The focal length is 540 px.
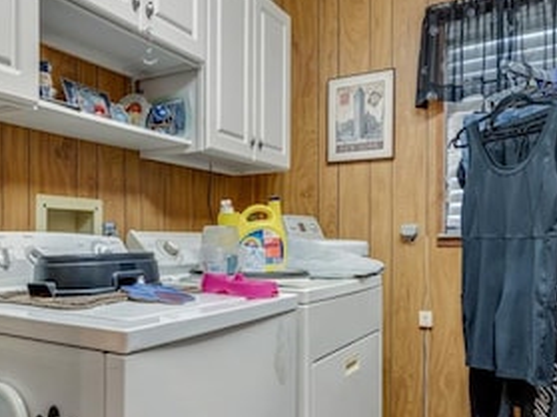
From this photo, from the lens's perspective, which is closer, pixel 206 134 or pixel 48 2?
pixel 48 2

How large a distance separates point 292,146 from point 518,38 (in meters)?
1.13

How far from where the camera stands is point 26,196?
1750mm

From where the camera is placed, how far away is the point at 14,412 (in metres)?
0.94

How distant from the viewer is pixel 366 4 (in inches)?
119

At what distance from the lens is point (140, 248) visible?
1.95 meters

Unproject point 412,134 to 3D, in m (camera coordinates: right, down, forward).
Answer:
(0.61, -0.35, 2.87)

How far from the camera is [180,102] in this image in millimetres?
2177

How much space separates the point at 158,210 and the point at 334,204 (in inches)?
40.1

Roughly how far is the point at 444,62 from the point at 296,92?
76 centimetres

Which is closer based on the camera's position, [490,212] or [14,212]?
[14,212]

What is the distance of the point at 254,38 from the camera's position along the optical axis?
254 cm

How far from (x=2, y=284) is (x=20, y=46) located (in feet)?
2.01

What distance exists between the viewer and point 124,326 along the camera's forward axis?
36.3 inches

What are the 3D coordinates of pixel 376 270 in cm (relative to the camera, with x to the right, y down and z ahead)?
(34, 24, 210)

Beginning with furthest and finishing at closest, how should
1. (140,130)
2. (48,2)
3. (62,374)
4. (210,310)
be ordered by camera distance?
(140,130)
(48,2)
(210,310)
(62,374)

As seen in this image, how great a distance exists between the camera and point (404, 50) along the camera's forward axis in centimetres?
293

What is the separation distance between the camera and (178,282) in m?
1.84

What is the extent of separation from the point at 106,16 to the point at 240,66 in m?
0.84

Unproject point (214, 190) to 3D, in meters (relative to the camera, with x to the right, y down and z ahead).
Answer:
(-0.37, -0.09, 2.96)

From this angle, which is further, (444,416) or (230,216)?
(444,416)

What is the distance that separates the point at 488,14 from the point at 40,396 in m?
2.56

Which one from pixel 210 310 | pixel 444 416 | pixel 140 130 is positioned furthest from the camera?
pixel 444 416
